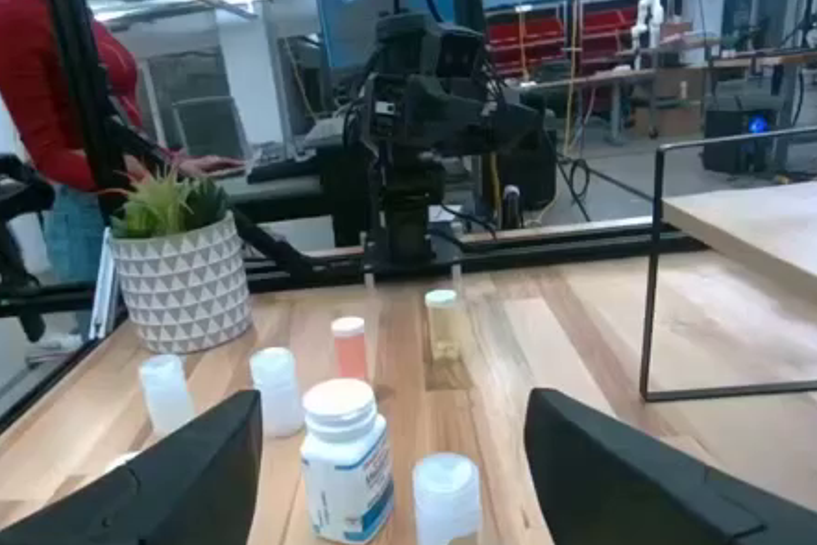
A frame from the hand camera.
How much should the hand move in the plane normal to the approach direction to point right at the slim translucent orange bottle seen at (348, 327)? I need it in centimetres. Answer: 0.8 cm left, 12.1 cm down
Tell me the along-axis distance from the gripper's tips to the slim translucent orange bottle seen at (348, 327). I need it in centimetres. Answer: Around 34.7 cm
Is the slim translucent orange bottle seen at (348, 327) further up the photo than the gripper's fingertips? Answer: Yes
